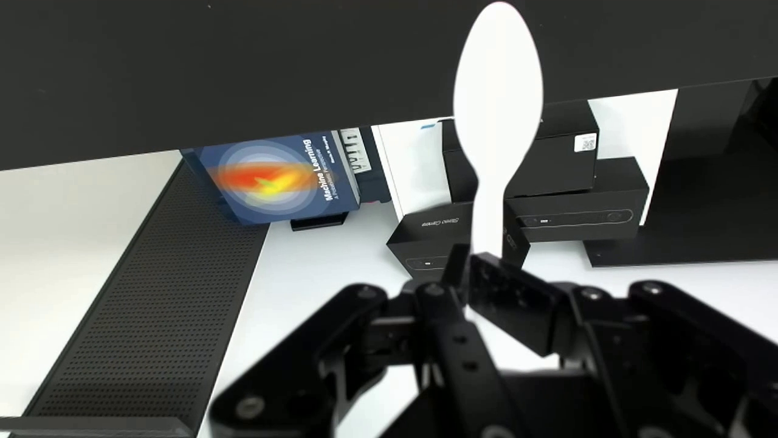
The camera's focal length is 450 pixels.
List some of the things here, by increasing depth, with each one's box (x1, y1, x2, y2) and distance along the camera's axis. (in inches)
- black box: [441, 100, 599, 202]; 23.9 in
- black box: [506, 157, 649, 242]; 25.8 in
- black box: [387, 202, 529, 281]; 28.2 in
- blue book: [181, 131, 360, 224]; 30.9 in
- black perforated tray: [25, 164, 267, 434]; 31.1 in

